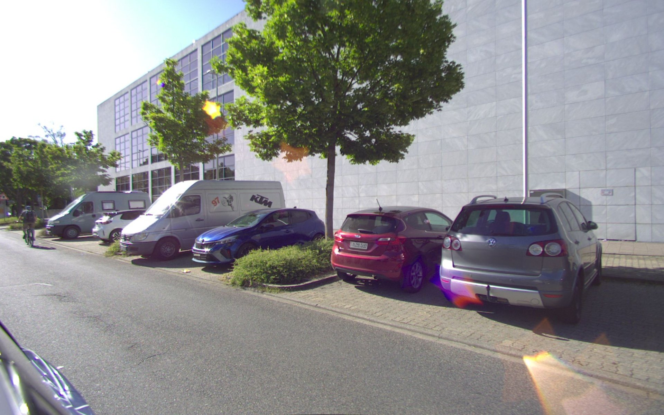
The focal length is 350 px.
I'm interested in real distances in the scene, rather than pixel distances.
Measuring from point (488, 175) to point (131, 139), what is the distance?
39.0 meters

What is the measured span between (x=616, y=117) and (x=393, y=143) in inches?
347

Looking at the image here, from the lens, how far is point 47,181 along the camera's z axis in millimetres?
29151

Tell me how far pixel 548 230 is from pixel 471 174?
1109cm

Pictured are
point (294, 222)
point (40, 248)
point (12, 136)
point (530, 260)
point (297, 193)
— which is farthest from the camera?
point (12, 136)

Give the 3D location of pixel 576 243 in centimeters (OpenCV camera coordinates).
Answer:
(302, 44, 417)

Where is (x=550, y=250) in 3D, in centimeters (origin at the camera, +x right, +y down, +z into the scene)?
(267, 52, 411)

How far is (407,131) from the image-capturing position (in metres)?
9.44

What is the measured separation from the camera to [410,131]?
373 inches

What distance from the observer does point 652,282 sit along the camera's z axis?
6025 millimetres

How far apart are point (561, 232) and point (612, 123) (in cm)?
1045

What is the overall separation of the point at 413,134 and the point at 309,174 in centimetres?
1187

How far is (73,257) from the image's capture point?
36.1ft

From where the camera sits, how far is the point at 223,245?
818 centimetres

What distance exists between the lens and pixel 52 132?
6542 centimetres

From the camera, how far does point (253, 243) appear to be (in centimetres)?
864

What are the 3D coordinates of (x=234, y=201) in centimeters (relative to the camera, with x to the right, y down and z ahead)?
(-316, -15, 1186)

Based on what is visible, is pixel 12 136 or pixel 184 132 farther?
pixel 12 136

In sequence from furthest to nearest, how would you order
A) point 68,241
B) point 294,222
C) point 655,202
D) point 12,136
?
point 12,136
point 68,241
point 655,202
point 294,222

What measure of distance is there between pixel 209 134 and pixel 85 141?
41.3ft

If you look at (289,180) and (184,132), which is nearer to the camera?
(184,132)

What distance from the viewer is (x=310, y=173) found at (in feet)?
68.2

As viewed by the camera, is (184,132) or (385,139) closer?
(385,139)
